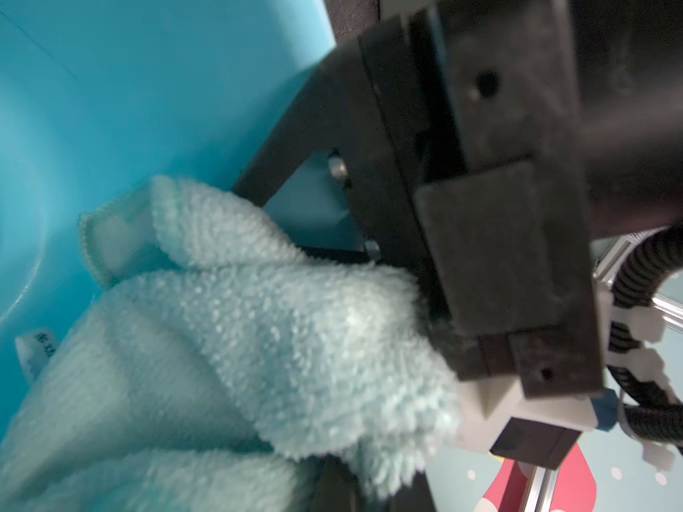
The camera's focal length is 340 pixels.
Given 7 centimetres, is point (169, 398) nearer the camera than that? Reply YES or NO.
NO
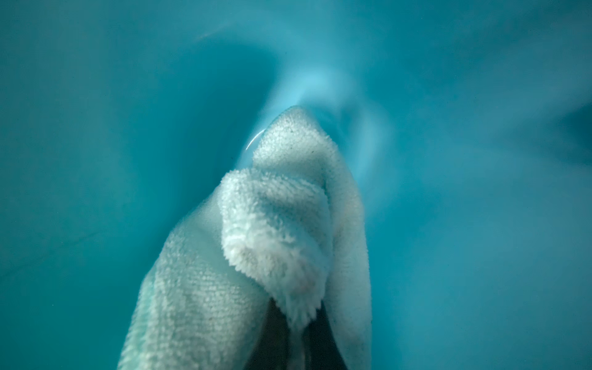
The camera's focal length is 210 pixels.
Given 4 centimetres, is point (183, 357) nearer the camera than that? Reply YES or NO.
NO
